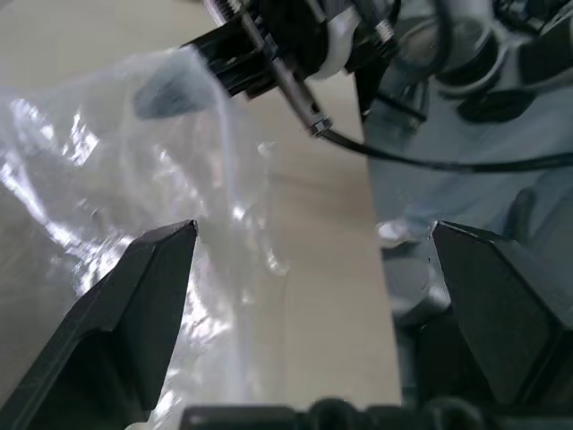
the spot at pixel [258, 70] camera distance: 19.3 centimeters
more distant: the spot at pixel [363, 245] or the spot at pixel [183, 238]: the spot at pixel [363, 245]
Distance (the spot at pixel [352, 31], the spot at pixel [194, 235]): 15.0 centimeters
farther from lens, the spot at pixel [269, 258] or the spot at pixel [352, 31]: the spot at pixel [269, 258]
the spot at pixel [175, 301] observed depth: 8.3 centimeters
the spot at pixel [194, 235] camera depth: 10.1 centimeters
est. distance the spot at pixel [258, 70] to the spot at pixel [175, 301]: 14.9 centimeters
